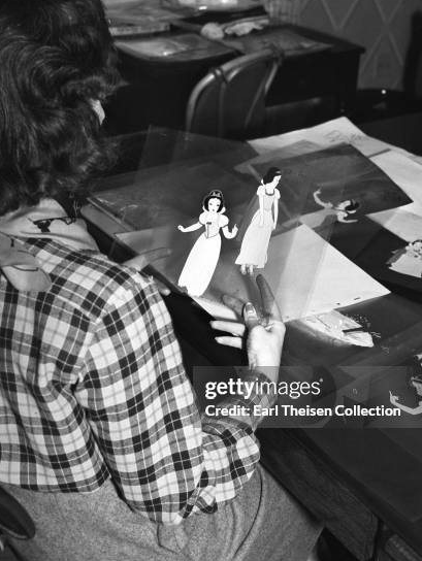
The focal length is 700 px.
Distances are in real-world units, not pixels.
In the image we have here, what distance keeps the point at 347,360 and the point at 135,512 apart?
0.34 m

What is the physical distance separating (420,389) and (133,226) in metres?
0.53

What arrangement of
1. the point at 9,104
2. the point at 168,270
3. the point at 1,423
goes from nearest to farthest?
the point at 9,104 → the point at 1,423 → the point at 168,270

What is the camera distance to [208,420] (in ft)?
3.22

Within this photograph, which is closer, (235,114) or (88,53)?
(88,53)

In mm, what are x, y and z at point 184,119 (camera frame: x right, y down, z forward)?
(-86, -519, 2255)

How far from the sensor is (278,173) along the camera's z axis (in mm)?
1036

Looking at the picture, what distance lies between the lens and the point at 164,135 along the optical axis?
1315 mm

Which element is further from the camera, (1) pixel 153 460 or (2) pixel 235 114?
(2) pixel 235 114

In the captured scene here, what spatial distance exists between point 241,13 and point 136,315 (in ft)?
7.27

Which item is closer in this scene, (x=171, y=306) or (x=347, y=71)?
(x=171, y=306)

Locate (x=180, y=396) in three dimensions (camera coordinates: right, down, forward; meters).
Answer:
(-0.04, 0.14, 0.83)

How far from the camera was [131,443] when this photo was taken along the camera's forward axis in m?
0.81

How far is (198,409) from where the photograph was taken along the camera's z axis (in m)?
0.93

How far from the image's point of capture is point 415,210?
1.24 meters

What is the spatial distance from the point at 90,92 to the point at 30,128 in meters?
0.10

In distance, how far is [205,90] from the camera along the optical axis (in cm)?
191

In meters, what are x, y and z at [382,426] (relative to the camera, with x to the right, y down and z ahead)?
(0.21, 0.17, 0.83)

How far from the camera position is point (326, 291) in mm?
1021

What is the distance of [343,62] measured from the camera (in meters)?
2.47

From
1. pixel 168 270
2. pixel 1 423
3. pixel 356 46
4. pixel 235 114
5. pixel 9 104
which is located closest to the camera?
pixel 9 104

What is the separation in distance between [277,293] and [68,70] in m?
0.42

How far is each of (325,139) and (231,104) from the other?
1.89ft
